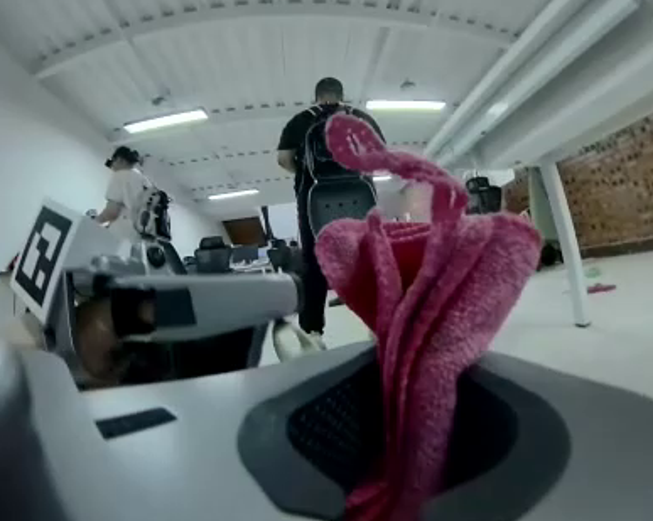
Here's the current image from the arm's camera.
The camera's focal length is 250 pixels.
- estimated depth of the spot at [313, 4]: 174.7 centimeters
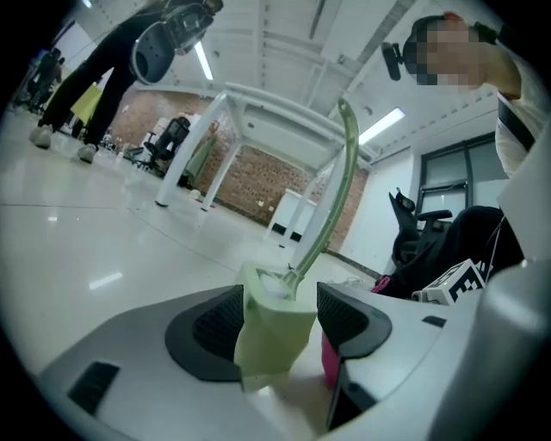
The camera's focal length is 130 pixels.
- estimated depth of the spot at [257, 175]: 263.0 centimeters
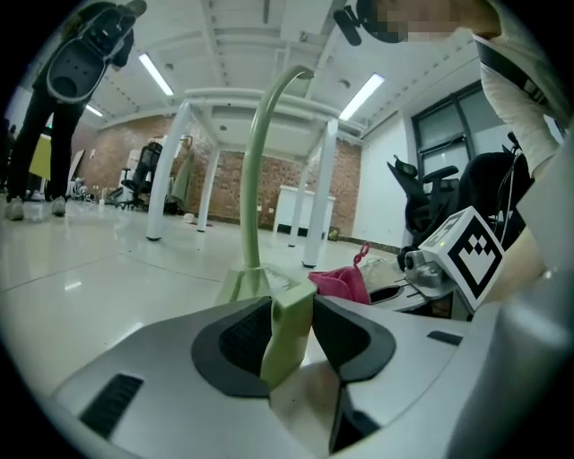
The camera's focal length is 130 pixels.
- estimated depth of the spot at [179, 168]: 211.0 centimeters
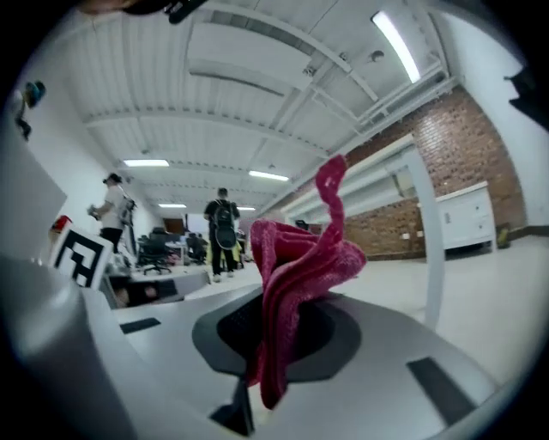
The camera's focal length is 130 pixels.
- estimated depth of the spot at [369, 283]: 110.0 centimeters
